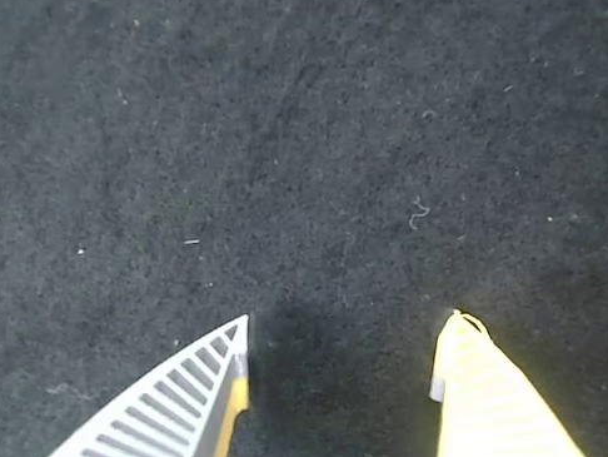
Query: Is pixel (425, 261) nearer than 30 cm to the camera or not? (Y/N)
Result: Y
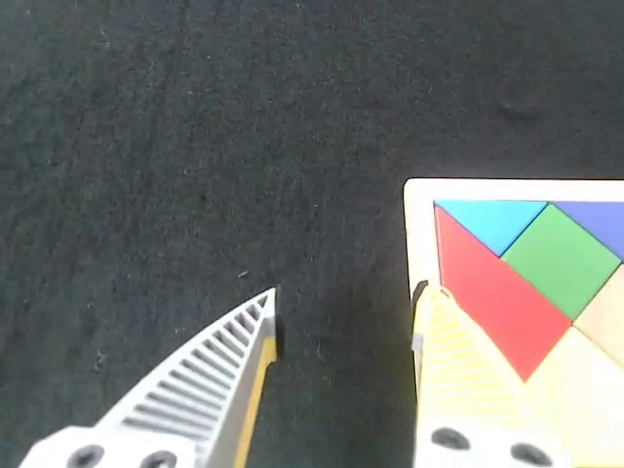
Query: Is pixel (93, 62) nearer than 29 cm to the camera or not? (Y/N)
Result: Y
